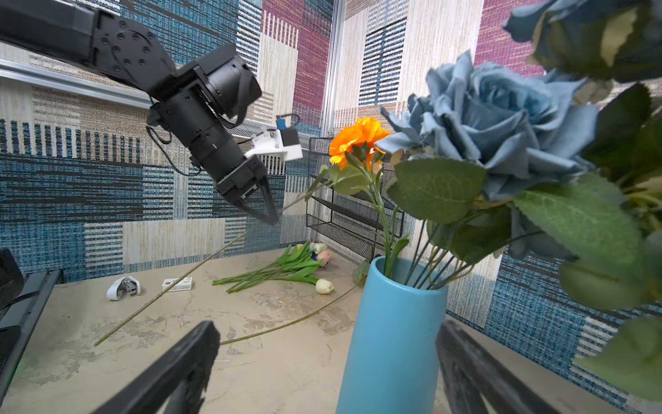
Report the depth value at pixel (280, 220).

around 89.7 cm

So how far away from us is pixel (228, 224) in this picture?

around 77.7 cm

i need the depth for pixel (189, 394)

around 8.0 cm

Please compute the straight-line distance between pixel (574, 125) and pixel (189, 394).

around 19.4 cm

